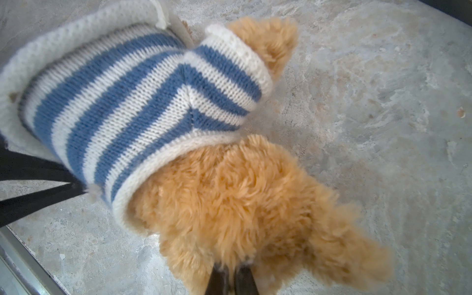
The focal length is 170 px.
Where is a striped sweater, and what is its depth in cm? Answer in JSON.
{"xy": [136, 99], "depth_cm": 8.0}
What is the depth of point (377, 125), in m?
0.188
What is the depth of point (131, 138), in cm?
8.0
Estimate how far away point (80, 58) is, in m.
0.078
